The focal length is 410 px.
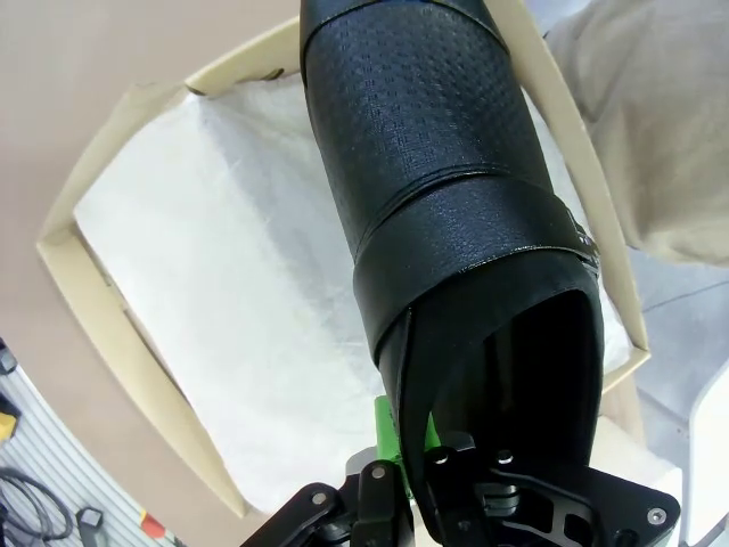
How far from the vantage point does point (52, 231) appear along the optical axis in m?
0.284

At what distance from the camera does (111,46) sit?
10.37 inches

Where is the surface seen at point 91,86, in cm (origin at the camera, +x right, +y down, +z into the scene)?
(-25.1, -18.7, 27.2)

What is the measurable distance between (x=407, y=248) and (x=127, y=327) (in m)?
0.344

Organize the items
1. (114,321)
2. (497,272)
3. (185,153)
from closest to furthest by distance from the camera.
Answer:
(497,272) → (185,153) → (114,321)

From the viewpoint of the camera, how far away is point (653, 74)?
10.30 inches

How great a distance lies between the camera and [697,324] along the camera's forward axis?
1226mm

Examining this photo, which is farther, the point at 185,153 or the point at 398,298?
the point at 185,153

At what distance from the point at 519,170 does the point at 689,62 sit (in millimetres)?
288

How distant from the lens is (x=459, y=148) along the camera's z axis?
0.101 metres

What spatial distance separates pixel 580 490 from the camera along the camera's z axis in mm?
83

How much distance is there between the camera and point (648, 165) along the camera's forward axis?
31.4cm

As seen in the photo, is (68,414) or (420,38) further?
(68,414)

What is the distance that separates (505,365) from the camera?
0.445 feet

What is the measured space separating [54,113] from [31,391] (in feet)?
1.496

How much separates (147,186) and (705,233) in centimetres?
47.2

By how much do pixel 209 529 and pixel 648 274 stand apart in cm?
138.2

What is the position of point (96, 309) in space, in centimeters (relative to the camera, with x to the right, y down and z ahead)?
(-25.1, 1.2, 31.5)

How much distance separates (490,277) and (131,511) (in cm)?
76.8

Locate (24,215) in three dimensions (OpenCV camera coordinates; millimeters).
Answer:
(-345, -79, 297)

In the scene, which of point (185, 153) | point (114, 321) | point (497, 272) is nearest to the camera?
point (497, 272)

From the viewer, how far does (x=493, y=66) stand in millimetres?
108

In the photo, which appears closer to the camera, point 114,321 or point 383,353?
point 383,353
